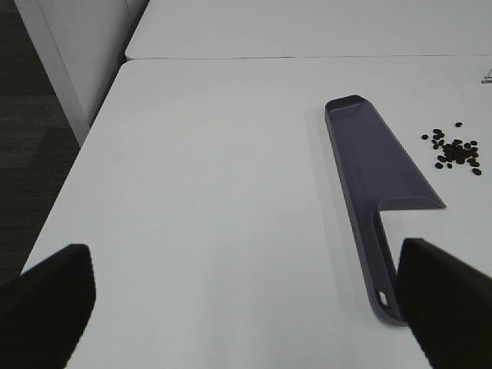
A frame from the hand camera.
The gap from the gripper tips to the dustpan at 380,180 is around 376 millimetres.
